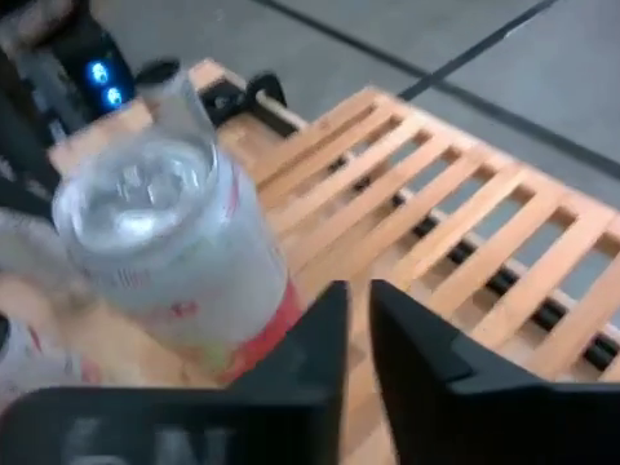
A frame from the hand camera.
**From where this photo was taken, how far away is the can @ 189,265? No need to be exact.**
Approximately 13 centimetres.

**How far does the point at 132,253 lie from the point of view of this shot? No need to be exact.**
Looks like 12 centimetres.

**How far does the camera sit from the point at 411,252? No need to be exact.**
24 centimetres or so.

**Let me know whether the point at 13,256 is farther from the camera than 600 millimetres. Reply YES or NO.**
NO

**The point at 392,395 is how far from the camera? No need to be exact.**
I'd estimate 8 centimetres.

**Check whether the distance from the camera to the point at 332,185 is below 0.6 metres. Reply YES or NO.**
YES

